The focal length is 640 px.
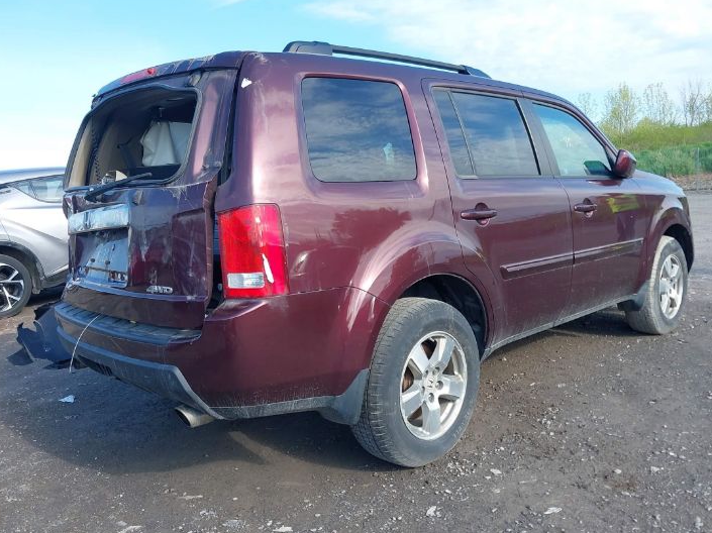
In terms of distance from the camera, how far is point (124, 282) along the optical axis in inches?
121

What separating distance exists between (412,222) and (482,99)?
121cm

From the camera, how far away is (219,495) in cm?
303

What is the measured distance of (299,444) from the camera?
352 cm

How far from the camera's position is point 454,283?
339cm

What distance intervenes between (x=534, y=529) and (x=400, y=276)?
3.93 ft

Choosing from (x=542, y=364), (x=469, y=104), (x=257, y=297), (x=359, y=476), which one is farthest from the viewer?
(x=542, y=364)

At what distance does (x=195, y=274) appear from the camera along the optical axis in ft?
8.89

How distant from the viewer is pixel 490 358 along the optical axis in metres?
4.78

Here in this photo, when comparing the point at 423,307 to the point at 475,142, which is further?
the point at 475,142

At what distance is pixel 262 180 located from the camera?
2.62 metres

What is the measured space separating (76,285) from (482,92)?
258 cm

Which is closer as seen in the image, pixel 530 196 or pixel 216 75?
pixel 216 75

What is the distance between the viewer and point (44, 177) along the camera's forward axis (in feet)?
24.4

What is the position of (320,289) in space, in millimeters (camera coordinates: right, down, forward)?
(-148, 95, 2687)

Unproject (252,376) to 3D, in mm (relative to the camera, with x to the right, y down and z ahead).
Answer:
(-418, 445, 2610)

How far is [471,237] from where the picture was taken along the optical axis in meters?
3.33

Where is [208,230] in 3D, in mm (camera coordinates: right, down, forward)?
(-615, -150, 2676)

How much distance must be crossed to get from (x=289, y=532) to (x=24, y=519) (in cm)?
124

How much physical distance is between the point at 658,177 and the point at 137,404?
4.47m

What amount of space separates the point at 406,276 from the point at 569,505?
1216mm

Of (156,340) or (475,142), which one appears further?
(475,142)

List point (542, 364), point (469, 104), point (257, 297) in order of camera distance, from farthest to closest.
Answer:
1. point (542, 364)
2. point (469, 104)
3. point (257, 297)
